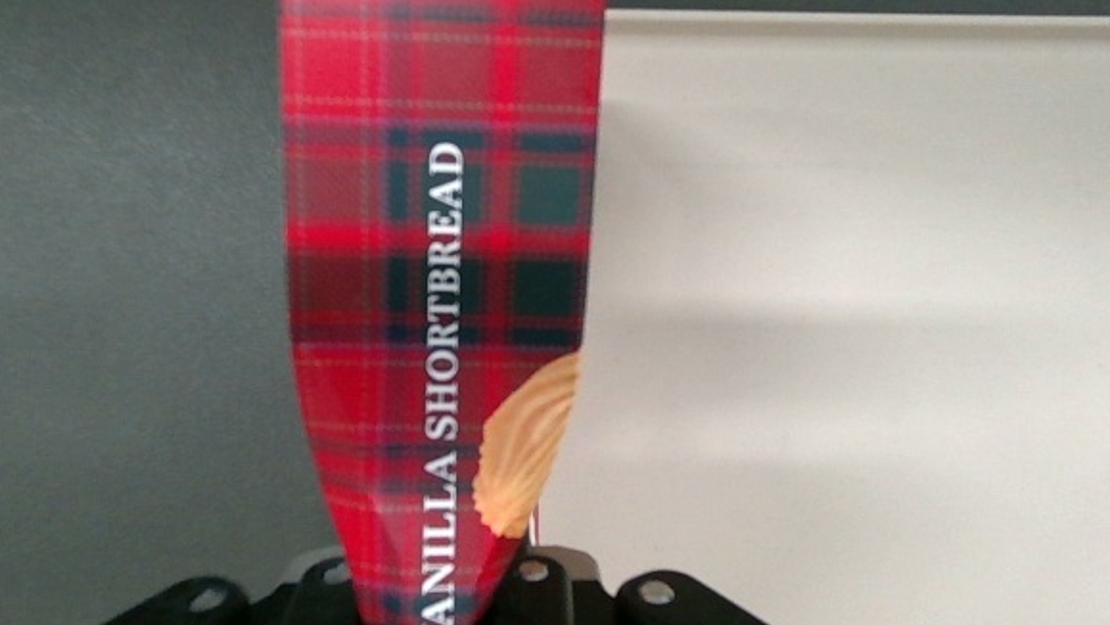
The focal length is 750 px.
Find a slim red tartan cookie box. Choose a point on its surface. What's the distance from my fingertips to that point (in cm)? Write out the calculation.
Where the fingertips would meet: pixel (446, 507), depth ~ 16.3 cm
Slim red tartan cookie box: pixel (443, 71), depth ~ 9.4 cm
Ahead = object depth - fingertip depth = 9.4 - 16.3 = -6.9 cm
Right of the fingertips ~ 0.5 cm
Down from the fingertips ~ -7.7 cm
Distance = sqrt(ahead**2 + right**2 + down**2) = sqrt((-6.9)**2 + 0.5**2 + (-7.7)**2) = 10.4 cm
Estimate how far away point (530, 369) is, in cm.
10.2
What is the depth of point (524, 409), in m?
0.103
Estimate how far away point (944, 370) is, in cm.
26.1
